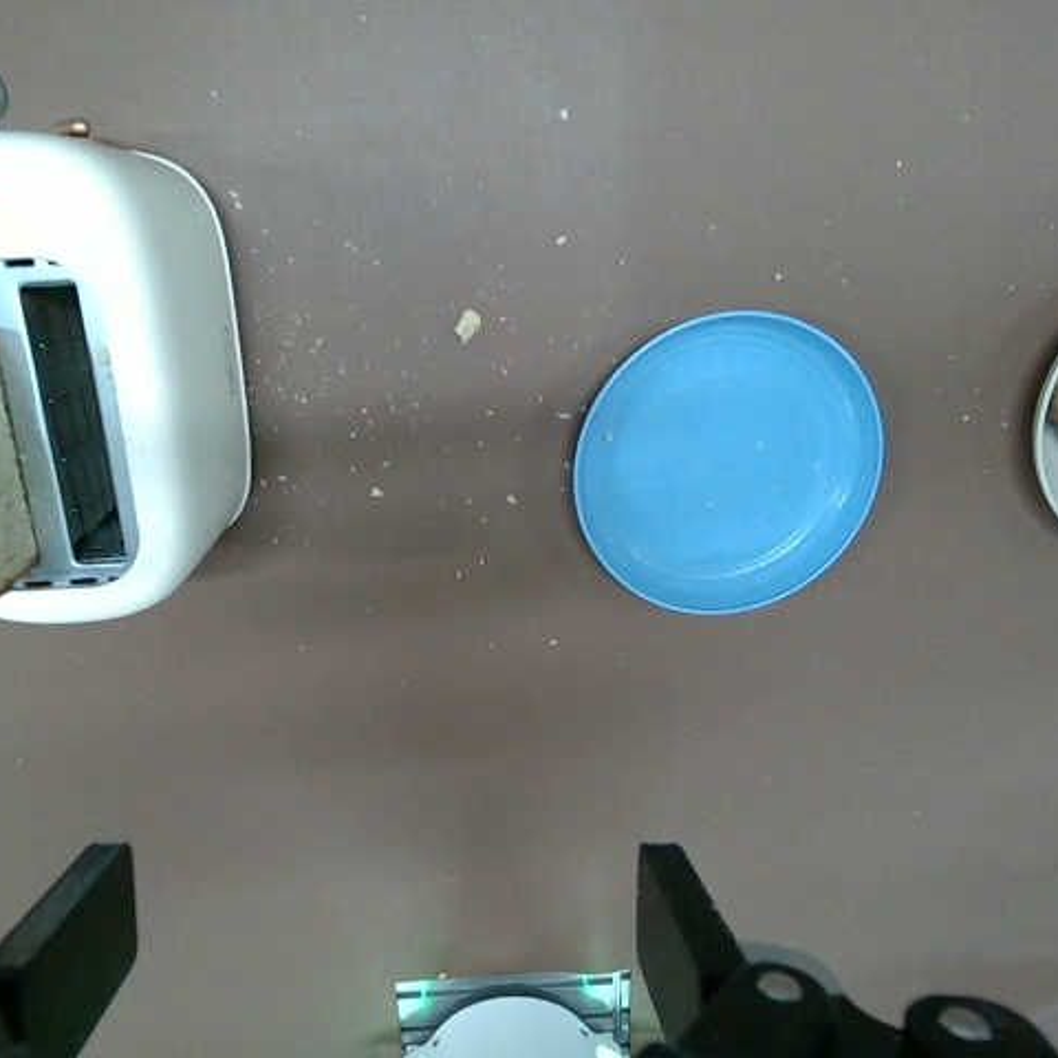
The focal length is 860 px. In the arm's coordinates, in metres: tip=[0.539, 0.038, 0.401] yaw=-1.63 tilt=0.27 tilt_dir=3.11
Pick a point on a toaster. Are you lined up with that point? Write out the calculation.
Toaster: at (184, 331)
Spot straight below the gripper: (420, 412)
Gap right in the image ≈ -0.111 m
Gap up in the image ≈ 0.068 m
Image right, in the arm's axes = (cos(yaw), sin(yaw)) = (cos(-1.63), sin(-1.63)) = (-0.059, -0.998)
Image up, in the arm's axes = (-sin(yaw), cos(yaw)) = (0.998, -0.059)
Move = gap right · image right + gap up · image up = -0.111 · (-0.059, -0.998) + 0.068 · (0.998, -0.059) = (0.074, 0.107) m
Target = tip + move = (0.539, 0.038) + (0.074, 0.107) = (0.613, 0.145) m
Distance to move = √(0.074² + 0.107²) = 0.130 m
Lined up (within 0.02 m)? 0.130 ≥ 0.02, so no
